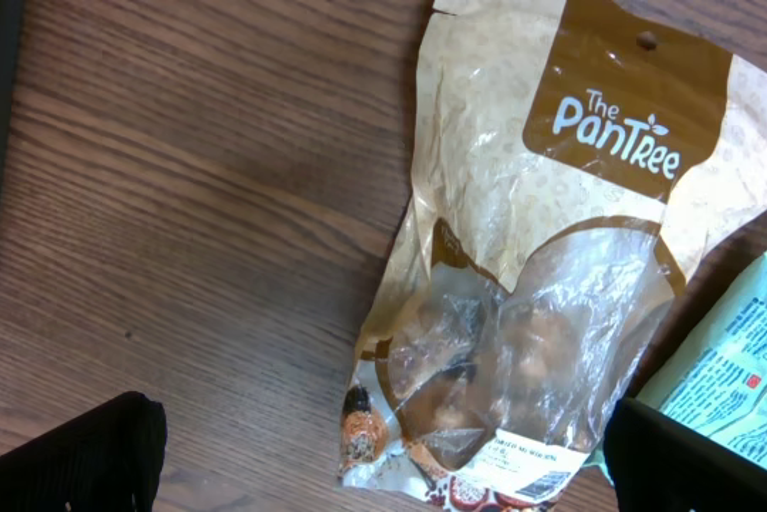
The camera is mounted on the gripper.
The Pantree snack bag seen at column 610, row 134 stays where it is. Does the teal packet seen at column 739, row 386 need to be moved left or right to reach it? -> left
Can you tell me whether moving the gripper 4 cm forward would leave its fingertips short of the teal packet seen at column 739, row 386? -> yes
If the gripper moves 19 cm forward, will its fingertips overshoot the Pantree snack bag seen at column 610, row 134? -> yes
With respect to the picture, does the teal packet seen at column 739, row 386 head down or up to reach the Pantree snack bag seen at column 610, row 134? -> up
